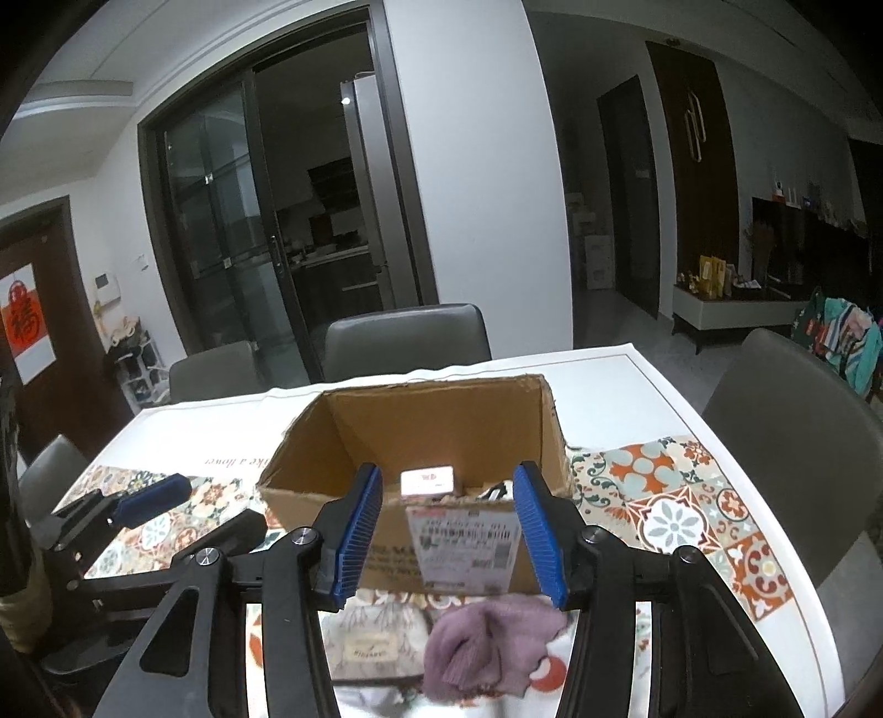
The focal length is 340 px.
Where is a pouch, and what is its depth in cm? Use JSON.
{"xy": [376, 640], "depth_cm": 21.8}
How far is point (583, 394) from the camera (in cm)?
52.3
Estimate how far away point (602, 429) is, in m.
0.440
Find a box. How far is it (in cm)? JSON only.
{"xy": [441, 442], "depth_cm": 35.4}
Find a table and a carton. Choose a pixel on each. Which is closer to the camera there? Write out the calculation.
Table: at (608, 387), depth ≈ 52.3 cm
Carton: at (428, 479), depth ≈ 31.4 cm
Depths: 31.4 < 52.3
Closer to the camera: carton
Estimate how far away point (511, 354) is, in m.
1.552
